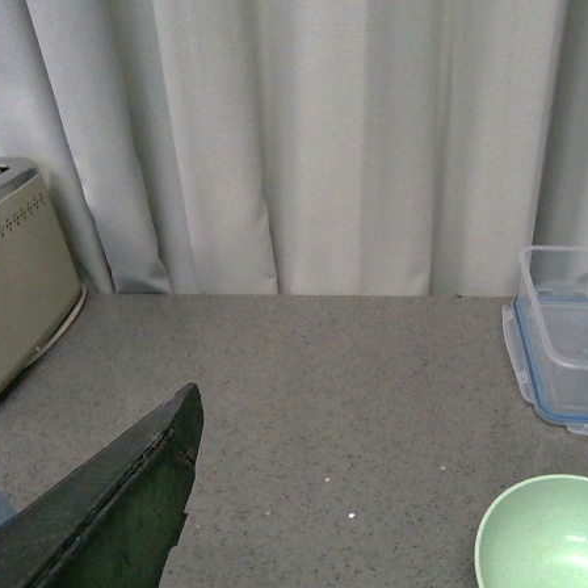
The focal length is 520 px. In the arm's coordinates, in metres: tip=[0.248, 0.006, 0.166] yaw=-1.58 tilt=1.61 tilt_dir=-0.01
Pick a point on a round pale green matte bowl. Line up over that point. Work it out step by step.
Round pale green matte bowl: at (561, 529)
Going straight down, the gripper lands: below the image
Gap right in the image ≈ 0.118 m
Gap up in the image ≈ 0.156 m
Image right, in the arm's axes = (cos(yaw), sin(yaw)) = (cos(-1.58), sin(-1.58)) = (-0.009, -1.000)
Image up, in the arm's axes = (-sin(yaw), cos(yaw)) = (1.000, -0.009)
Move = gap right × image right + gap up × image up = 0.118 × (-0.009, -1.000) + 0.156 × (1.000, -0.009) = (0.155, -0.119) m
Target = tip + move = (0.248, 0.006) + (0.155, -0.119) = (0.403, -0.113) m
Distance to move = √(0.155² + (-0.119)²) = 0.195 m
Lined up before the move (within 0.02 m)? 0.195 ≥ 0.02, so no
